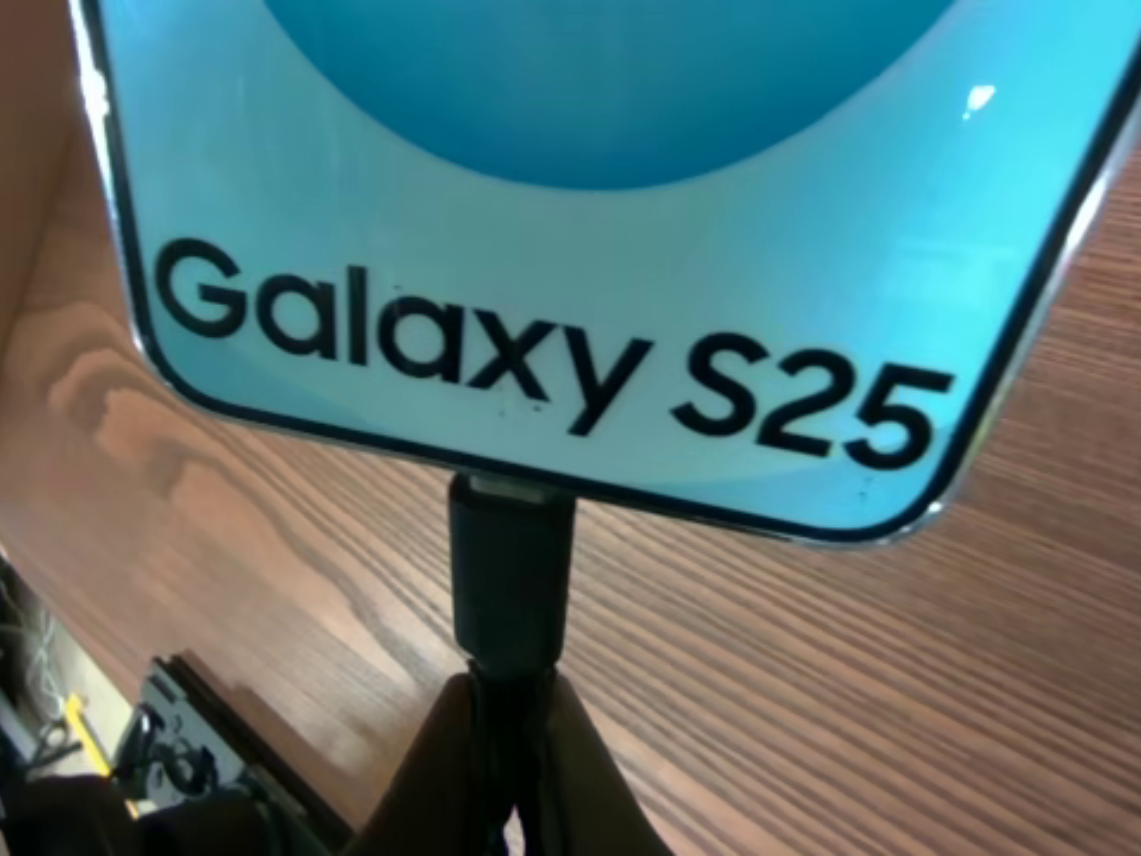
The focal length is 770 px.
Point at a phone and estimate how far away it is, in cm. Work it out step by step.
Position in the image: (626, 250)
Endpoints: (127, 271), (1061, 271)
Apparent size = 1061 - 127 = 934 px
Real size ≈ 7.0 cm
Depth = focal length × real size / apparent size = 770 × 7.0 / 934 = 5.8 cm
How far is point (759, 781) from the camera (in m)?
0.299
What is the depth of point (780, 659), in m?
0.301
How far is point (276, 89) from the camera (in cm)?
5.5
